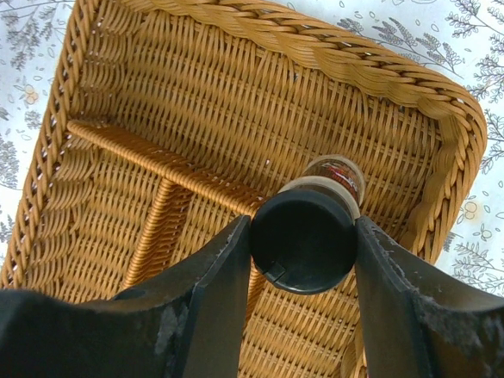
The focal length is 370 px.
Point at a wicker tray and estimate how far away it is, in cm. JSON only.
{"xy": [214, 89], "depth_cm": 30.4}
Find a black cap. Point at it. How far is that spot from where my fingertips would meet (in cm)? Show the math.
Where the fingertips would meet: at (303, 221), depth ≈ 14.9 cm
Black cap: at (302, 225), depth ≈ 13.3 cm
Forward = object depth - fingertip depth = 13.3 - 14.9 = -1.6 cm
Right of the fingertips ≈ 0.0 cm
Down from the fingertips ≈ -0.1 cm
Straight-line distance = sqrt(forward^2 + right^2 + down^2) = sqrt((-1.6)^2 + 0.0^2 + (-0.1)^2) = 1.6 cm
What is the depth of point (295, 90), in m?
0.291
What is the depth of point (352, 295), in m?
0.301
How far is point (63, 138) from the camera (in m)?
0.280
